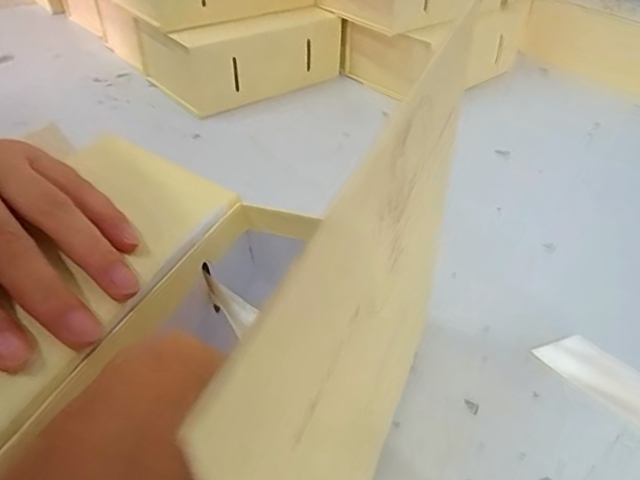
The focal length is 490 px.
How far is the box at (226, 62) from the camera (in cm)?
46.7
